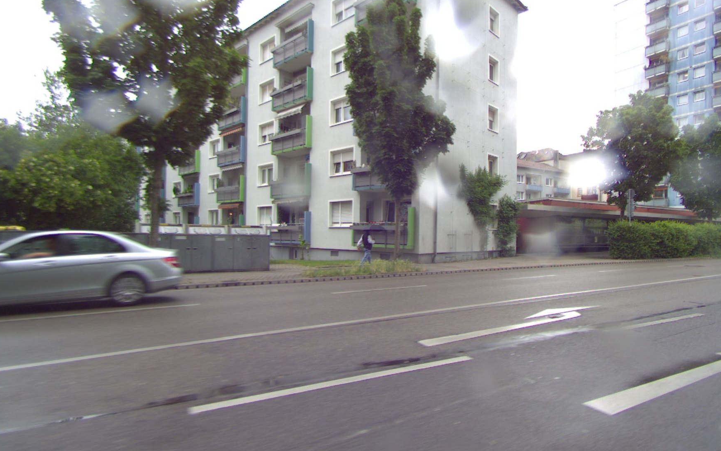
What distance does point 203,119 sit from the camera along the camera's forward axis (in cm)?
1163

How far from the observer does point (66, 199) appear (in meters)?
17.9

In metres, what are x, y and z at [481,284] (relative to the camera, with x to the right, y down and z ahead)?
(3.13, 1.47, 10.40)

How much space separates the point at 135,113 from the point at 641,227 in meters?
26.8

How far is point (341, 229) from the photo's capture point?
73.1 feet

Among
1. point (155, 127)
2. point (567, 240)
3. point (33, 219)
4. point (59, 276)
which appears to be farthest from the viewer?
point (567, 240)

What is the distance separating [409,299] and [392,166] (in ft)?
23.7

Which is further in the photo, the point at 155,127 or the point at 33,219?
the point at 33,219

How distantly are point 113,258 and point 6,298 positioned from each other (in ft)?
5.23

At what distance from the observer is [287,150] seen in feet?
87.3

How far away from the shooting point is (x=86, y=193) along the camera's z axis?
1885 cm

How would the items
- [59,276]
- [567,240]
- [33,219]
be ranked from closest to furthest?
[59,276] → [33,219] → [567,240]

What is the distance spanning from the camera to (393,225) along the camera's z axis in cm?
1555

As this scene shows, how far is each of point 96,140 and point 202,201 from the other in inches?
531

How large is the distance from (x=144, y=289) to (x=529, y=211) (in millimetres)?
25517

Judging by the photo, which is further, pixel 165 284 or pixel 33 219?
pixel 33 219

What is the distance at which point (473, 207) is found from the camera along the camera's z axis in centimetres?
2197

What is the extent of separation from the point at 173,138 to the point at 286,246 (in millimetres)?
14373

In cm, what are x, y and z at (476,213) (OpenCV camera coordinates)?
(631, -63, 2183)

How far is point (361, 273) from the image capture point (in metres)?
13.7

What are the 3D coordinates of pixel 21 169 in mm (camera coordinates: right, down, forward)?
(-14042, -2253, 17402)

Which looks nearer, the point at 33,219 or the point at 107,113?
the point at 107,113

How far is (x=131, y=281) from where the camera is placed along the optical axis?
7960 millimetres
